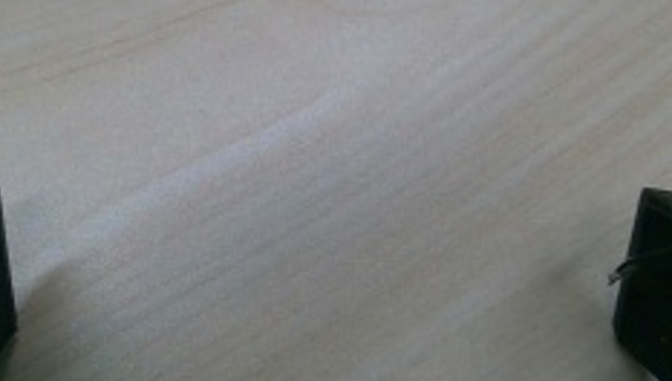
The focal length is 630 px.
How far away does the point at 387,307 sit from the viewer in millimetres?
110

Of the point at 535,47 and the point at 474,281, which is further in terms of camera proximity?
the point at 535,47

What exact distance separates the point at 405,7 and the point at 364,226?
51mm

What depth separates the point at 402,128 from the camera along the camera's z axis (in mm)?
124

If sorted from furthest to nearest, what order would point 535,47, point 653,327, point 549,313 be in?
point 535,47 → point 549,313 → point 653,327

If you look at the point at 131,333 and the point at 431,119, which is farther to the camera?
the point at 431,119

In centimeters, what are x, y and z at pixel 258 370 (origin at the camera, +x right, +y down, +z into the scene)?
(-1.3, 3.0, 10.3)

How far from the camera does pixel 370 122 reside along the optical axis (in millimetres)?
123

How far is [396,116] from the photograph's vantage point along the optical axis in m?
0.125

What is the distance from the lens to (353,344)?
10.7cm

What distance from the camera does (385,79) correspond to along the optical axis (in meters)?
0.128

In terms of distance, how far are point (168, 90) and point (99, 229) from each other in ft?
0.101

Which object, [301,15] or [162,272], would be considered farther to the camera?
[301,15]

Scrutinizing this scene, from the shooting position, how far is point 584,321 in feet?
0.375

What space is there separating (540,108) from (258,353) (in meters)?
0.073

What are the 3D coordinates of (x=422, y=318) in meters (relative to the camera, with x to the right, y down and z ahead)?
(0.014, 0.022, 0.110)

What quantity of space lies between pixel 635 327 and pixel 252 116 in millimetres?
72

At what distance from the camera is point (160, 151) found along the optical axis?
0.115m

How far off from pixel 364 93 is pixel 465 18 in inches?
1.16

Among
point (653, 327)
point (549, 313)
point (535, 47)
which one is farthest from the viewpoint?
point (535, 47)

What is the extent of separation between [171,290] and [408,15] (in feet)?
0.247

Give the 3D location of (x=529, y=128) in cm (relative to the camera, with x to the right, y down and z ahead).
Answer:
(3.7, -1.2, 12.8)

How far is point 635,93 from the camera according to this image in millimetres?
134
